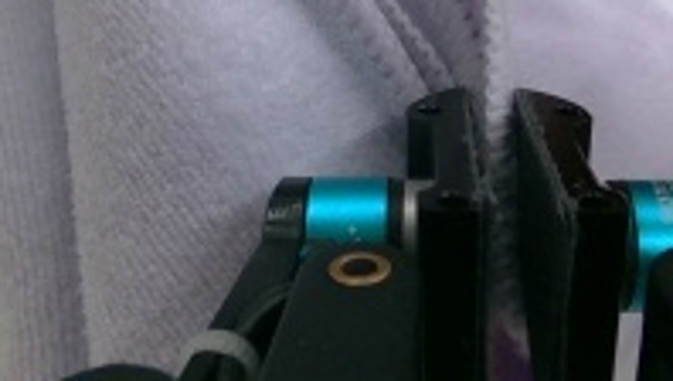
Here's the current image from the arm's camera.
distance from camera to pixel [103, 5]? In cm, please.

11.2 centimetres

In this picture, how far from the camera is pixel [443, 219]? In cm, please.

7.8 centimetres

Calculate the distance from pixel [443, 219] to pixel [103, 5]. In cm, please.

6.5 centimetres

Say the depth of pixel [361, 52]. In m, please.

0.115 metres

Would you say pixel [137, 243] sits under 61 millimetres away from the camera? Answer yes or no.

no

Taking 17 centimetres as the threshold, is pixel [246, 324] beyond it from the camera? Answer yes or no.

no

